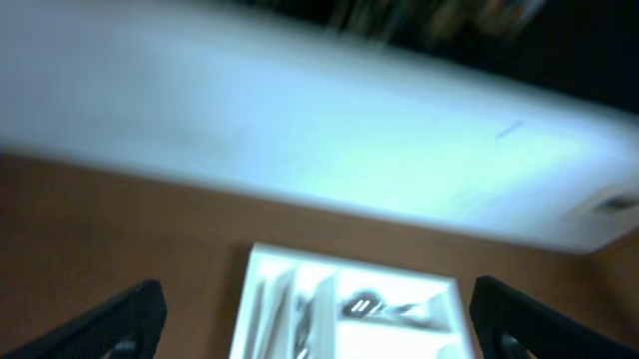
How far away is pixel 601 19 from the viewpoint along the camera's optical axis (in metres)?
0.512

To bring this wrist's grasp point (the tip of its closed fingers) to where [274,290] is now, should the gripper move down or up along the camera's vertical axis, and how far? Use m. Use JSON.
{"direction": "down", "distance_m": 0.181}

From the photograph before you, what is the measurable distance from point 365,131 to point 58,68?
568mm

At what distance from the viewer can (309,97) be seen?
0.603 metres

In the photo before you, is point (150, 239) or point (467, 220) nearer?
point (150, 239)

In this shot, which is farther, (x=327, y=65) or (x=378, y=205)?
(x=378, y=205)

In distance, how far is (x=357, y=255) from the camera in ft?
2.430

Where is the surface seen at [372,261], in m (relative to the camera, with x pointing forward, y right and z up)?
(0.741, 0.119, -0.186)

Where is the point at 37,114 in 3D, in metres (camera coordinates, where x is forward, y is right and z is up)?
(0.633, -0.560, 0.131)

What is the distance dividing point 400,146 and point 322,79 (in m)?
0.224

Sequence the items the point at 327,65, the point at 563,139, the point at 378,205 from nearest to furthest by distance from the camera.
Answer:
the point at 327,65, the point at 563,139, the point at 378,205

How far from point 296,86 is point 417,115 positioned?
23.9 centimetres

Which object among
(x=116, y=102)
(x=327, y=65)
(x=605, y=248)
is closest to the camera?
(x=327, y=65)

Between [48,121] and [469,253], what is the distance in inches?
39.59

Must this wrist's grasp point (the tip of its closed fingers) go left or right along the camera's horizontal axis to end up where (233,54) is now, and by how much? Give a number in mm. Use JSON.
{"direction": "left", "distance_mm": 147}

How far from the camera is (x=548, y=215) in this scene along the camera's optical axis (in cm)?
84.1

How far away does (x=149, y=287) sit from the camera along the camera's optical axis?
8.8 centimetres

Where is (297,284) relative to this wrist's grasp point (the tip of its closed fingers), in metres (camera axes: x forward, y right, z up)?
(0.543, -0.046, -0.172)

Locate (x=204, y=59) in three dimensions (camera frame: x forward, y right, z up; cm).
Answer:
(55.2, -20.0, 20.7)

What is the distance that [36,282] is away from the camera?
53.1 cm

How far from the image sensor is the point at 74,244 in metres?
0.587

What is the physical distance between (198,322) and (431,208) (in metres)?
0.592

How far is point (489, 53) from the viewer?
0.561 metres

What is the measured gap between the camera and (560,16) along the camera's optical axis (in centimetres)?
51.3

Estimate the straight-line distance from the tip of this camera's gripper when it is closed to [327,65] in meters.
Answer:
0.517

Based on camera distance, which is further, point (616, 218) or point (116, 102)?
point (616, 218)

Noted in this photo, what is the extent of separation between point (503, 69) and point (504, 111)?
7.9cm
